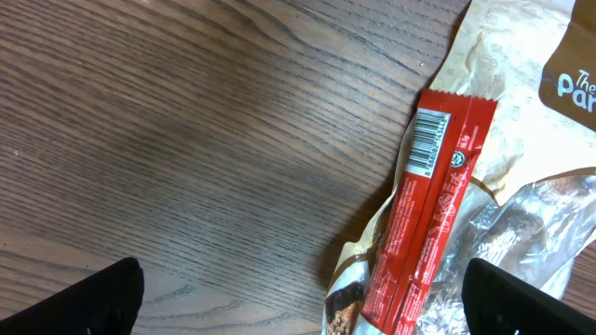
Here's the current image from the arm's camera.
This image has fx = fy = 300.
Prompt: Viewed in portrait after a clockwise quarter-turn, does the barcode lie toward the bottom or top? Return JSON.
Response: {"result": "bottom"}

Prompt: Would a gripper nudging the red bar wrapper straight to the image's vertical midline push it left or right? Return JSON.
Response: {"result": "left"}

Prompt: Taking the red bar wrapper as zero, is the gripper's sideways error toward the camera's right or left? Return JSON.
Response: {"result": "left"}

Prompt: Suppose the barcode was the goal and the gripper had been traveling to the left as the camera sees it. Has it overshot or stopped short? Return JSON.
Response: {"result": "overshot"}

